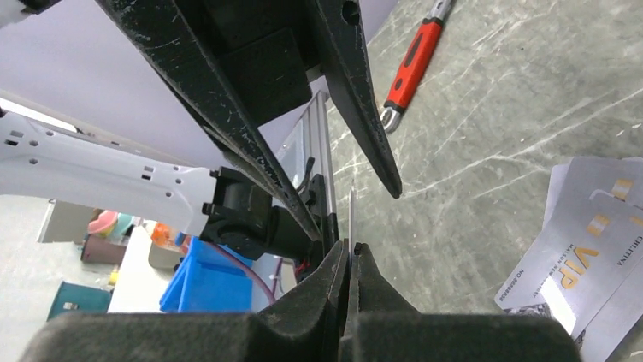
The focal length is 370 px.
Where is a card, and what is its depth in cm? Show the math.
Position in the image: (592, 243)
Edges: (538, 236), (613, 292)
Size in pixels = √((613 − 538)² + (292 − 236)²) = 94 px
Physical size ≈ 5.2 cm
Depth = focal length × physical size ÷ size in pixels = 370 × 5.2 ÷ 94 = 20.5 cm
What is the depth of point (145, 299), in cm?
246.5
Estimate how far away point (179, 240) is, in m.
0.790
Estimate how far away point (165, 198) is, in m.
0.380
